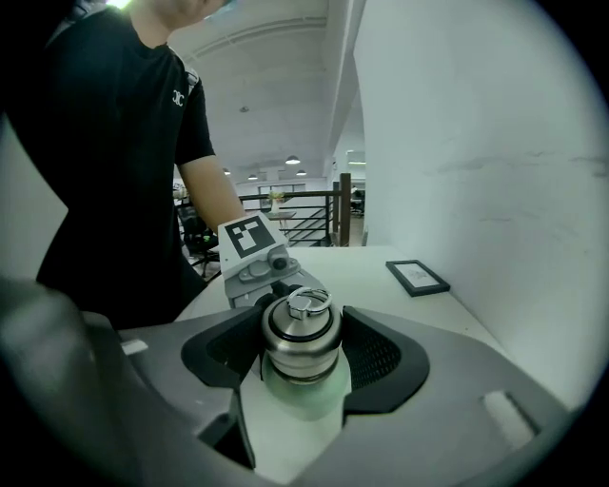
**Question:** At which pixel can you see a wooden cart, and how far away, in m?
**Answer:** The camera can't see the wooden cart from here.

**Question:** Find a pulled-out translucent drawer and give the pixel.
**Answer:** No pulled-out translucent drawer in view, so I can't say.

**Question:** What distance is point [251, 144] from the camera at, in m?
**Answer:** ~3.64 metres

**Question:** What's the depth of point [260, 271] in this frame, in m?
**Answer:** ~0.17 metres

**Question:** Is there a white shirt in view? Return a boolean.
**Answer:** false

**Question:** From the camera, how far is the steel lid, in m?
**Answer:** ~0.06 metres

